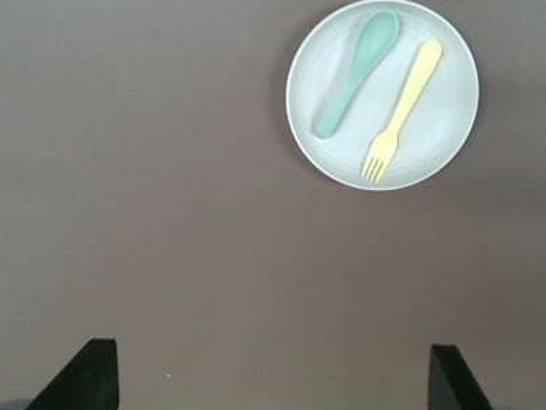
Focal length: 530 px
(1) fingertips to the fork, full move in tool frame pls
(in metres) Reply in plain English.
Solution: From the current fingertip position, the fork is reached by moving 0.092 meters right, 0.054 meters up and 0.420 meters forward.
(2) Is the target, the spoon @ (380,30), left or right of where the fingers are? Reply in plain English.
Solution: To center on the spoon, the arm must translate right.
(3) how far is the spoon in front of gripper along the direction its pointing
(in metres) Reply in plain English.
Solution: To be level with the spoon, the gripper must still advance 0.388 meters.
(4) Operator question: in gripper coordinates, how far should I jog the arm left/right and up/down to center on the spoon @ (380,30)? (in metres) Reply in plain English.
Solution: The sideways and vertical offset from the gripper's axis to the spoon @ (380,30) is 0.083 meters right and 0.174 meters up.
